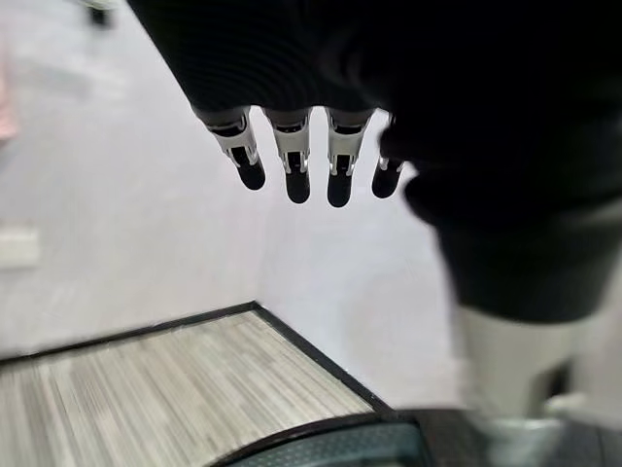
**How far does the camera sit from the surface at (595, 241)?
[A] 16 cm [B] 8 cm**
B

**Please give distance of the surface at (355, 372) from the surface at (35, 417).
[A] 47 cm [B] 68 cm [C] 32 cm [D] 22 cm**
B

**Camera distance of the surface at (35, 417)?
[A] 57 cm [B] 38 cm**
A

**Guess how far the surface at (355, 372) is from the lens.
[A] 18 cm [B] 82 cm [C] 38 cm [D] 174 cm**
B

